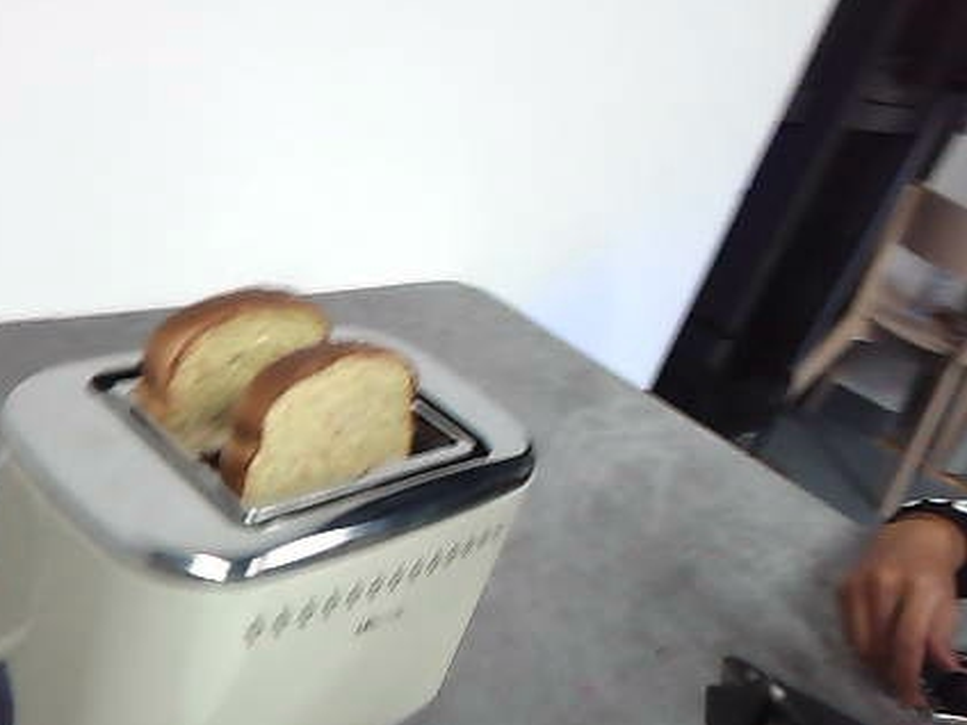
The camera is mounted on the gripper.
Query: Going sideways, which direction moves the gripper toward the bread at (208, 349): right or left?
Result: left
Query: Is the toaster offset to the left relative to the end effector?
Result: yes
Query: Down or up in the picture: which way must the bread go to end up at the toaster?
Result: down
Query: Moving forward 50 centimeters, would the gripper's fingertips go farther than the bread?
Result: yes
